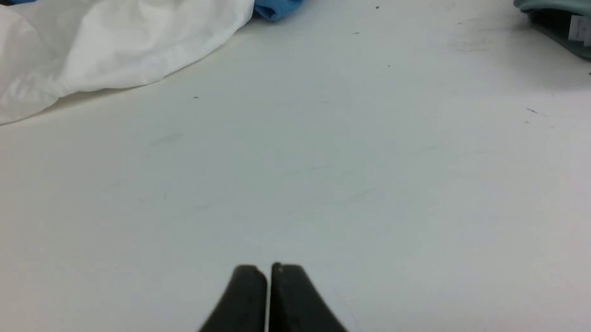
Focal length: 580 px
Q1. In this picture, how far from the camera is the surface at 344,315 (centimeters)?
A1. 27.3 centimeters

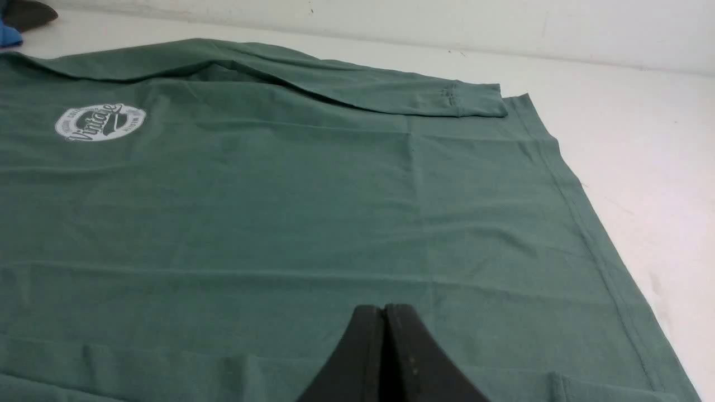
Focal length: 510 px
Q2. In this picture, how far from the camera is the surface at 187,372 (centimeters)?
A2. 27.4 centimeters

